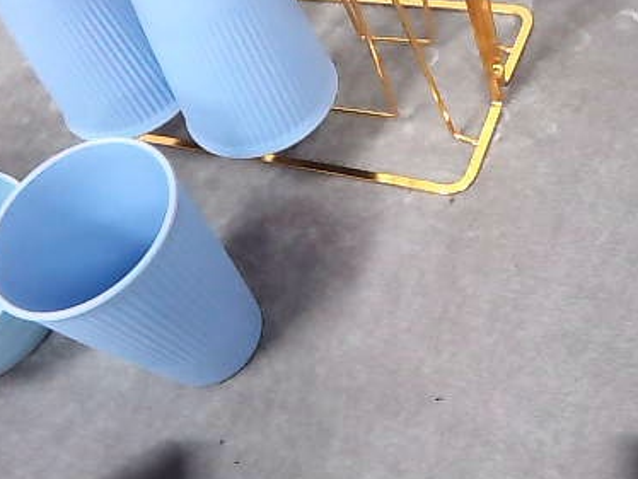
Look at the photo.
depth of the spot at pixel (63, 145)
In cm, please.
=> 52.2 centimetres
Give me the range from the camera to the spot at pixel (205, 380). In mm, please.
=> 374 millimetres
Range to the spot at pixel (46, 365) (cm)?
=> 42.9 centimetres
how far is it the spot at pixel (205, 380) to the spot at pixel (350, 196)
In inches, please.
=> 4.8 inches
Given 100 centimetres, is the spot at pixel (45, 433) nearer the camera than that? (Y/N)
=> Y
